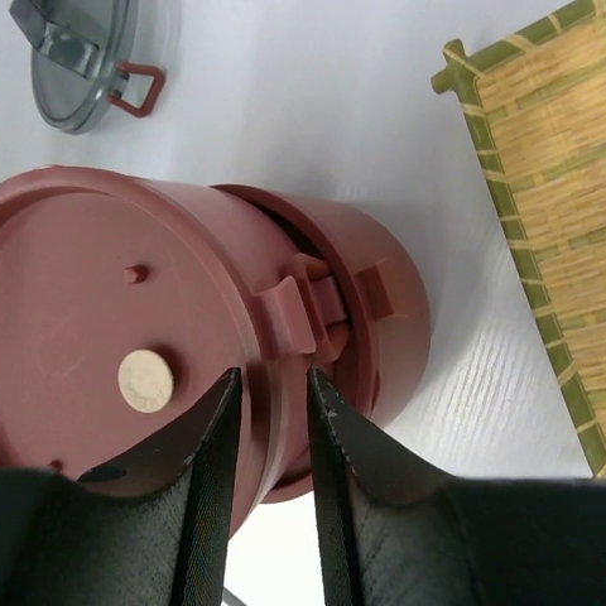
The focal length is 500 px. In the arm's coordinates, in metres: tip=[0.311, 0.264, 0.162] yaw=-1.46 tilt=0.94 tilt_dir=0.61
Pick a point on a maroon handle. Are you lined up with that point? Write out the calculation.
Maroon handle: pixel (130, 68)
Where the gripper would land if it went straight down: (271, 374)
Gap right in the picture ≈ -0.195 m
Gap up in the picture ≈ 0.166 m
Picture right, in the arm's axes = (cos(yaw), sin(yaw)) = (cos(-1.46), sin(-1.46)) = (0.111, -0.994)
Picture up, in the arm's axes = (-sin(yaw), cos(yaw)) = (0.994, 0.111)
Move = gap right × picture right + gap up × picture up = -0.195 × (0.111, -0.994) + 0.166 × (0.994, 0.111) = (0.143, 0.212) m
Target = tip + move = (0.311, 0.264) + (0.143, 0.212) = (0.454, 0.476) m
Distance to move = √(0.143² + 0.212²) = 0.256 m
Lined up (within 0.02 m)? 0.256 ≥ 0.02, so no
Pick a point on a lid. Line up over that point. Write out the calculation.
Lid: pixel (89, 306)
Where the gripper would land if it went straight down: (271, 374)
Gap right in the picture ≈ -0.070 m
Gap up in the picture ≈ 0.018 m
Picture right, in the arm's axes = (cos(yaw), sin(yaw)) = (cos(-1.46), sin(-1.46)) = (0.111, -0.994)
Picture up, in the arm's axes = (-sin(yaw), cos(yaw)) = (0.994, 0.111)
Move = gap right × picture right + gap up × picture up = -0.070 × (0.111, -0.994) + 0.018 × (0.994, 0.111) = (0.010, 0.072) m
Target = tip + move = (0.311, 0.264) + (0.010, 0.072) = (0.321, 0.336) m
Distance to move = √(0.010² + 0.072²) = 0.073 m
Lined up already (within 0.02 m)? 0.073 ≥ 0.02, so no
